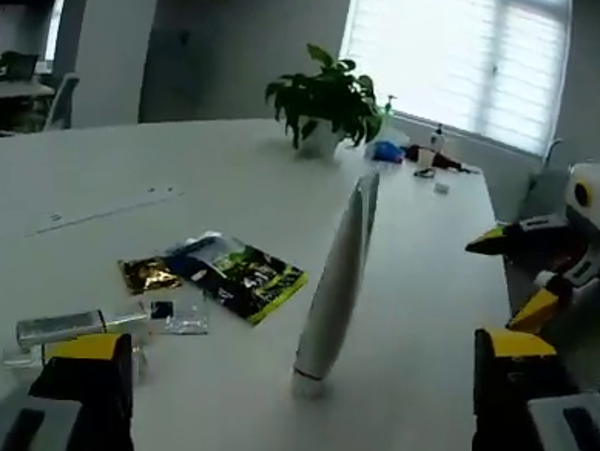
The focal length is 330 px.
farther from viewpoint the tall white tube at column 335, row 278 vs point column 218, row 246: point column 218, row 246
farther from viewpoint point column 229, row 366 vs the potted plant at column 326, row 101: potted plant at column 326, row 101
farther from viewpoint point column 545, row 300 vs point column 67, row 28: point column 67, row 28
farther from viewpoint point column 104, row 91 vs point column 216, row 359: point column 104, row 91
